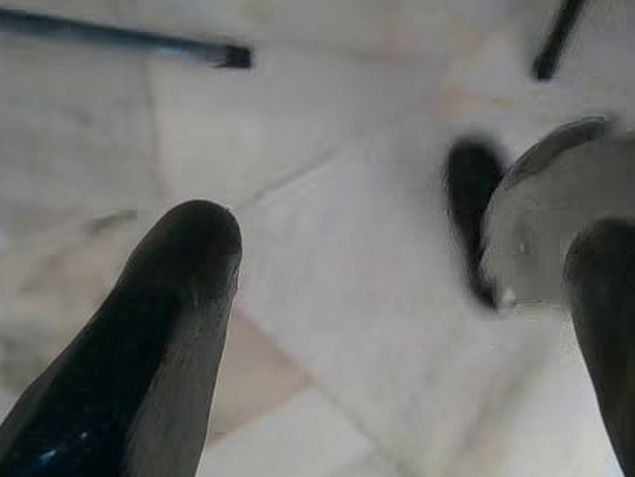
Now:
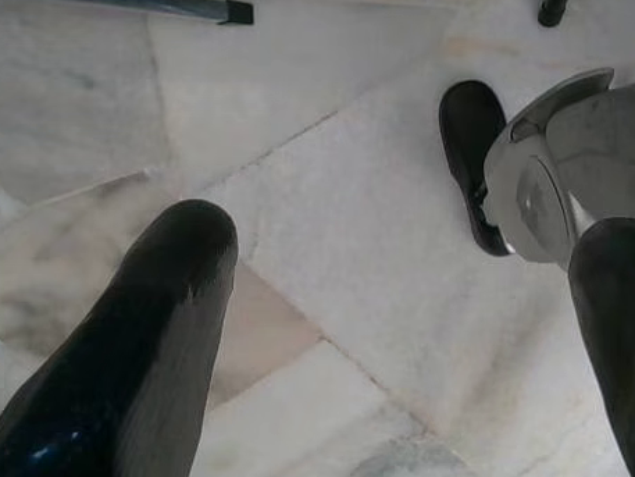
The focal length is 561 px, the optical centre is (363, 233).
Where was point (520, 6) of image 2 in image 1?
[514, 60]
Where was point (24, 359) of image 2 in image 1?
[2, 396]
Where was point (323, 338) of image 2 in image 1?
[310, 384]
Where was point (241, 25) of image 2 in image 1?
[238, 69]
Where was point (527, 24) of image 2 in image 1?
[521, 78]
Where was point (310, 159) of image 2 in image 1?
[303, 202]
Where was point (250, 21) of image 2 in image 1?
[248, 65]
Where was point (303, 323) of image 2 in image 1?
[291, 367]
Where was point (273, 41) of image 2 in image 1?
[270, 85]
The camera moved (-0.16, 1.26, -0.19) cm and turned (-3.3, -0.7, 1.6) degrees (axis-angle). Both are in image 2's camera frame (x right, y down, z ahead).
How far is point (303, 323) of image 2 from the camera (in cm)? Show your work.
In image 1: (291, 367)
Lens distortion: small
Corrected for the turn = (291, 367) rotated by (3.3, 0.7, -1.6) degrees = (302, 335)
Shift in y = 335 − 323 = 12 px
Pixels from centre = 335 − 233 = 102 px
Depth = (focal length × move down − pixels from centre × move ahead) ÷ shift = (561 × 1.26 − 102 × (-0.19)) ÷ 12 = (706.86 − (-19.38)) ÷ 12 = 726.24 ÷ 12 = 60.5 cm
